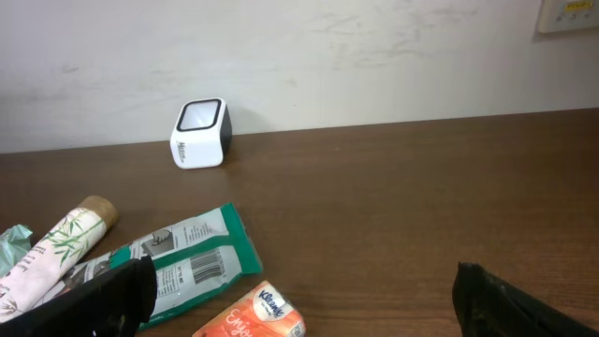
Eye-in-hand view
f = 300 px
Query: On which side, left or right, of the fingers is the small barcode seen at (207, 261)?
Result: Left
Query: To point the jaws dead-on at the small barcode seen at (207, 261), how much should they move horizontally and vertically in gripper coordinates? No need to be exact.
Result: 9 cm left, then 15 cm down
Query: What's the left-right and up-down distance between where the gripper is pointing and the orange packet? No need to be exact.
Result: 3 cm left, then 13 cm down
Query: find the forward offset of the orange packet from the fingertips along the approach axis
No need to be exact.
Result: 9 cm
